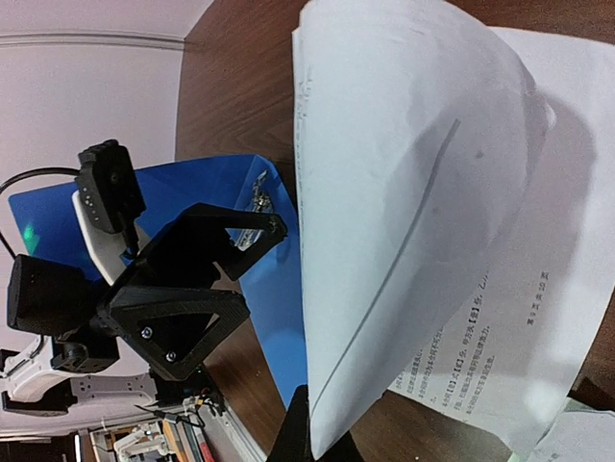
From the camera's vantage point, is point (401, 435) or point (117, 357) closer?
point (401, 435)

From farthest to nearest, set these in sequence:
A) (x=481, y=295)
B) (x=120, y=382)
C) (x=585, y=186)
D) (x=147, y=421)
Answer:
(x=147, y=421), (x=120, y=382), (x=481, y=295), (x=585, y=186)

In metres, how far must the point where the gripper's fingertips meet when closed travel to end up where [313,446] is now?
0.031

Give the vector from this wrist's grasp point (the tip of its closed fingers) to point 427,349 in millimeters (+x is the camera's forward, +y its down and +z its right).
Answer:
(79, 16, 67)

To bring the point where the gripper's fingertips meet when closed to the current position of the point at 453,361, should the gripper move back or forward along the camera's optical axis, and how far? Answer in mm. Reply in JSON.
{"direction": "forward", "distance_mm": 65}

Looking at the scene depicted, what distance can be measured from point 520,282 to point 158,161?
0.759 meters

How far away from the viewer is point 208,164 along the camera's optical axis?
280 millimetres

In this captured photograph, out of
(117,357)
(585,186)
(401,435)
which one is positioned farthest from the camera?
(117,357)

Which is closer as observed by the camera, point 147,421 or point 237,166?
point 237,166

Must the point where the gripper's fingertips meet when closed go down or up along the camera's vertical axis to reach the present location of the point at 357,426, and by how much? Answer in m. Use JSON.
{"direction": "down", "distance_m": 0.104}

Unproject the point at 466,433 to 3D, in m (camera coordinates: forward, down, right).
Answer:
(0.148, 0.117, 0.090)

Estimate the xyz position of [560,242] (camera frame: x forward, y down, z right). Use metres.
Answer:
(0.111, 0.005, 0.107)

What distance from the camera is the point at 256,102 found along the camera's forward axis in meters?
0.338

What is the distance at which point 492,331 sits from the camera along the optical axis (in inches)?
5.50

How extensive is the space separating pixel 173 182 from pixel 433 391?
0.254 metres

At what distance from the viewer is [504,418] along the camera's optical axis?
0.427 ft

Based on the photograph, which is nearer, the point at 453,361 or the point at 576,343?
the point at 576,343

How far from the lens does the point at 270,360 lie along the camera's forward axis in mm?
343

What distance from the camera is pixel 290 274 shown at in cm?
29.6

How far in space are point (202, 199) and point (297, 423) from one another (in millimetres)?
265

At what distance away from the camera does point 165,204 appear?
27.2cm

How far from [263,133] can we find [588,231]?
11.54 inches

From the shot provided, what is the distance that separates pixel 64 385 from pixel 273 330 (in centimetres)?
38.5

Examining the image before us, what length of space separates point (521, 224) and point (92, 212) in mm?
235

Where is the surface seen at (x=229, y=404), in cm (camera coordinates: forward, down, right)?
(50.1, 30.1, -13.8)

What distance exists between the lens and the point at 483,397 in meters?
0.141

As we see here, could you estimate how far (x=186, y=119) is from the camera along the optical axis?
60.9 centimetres
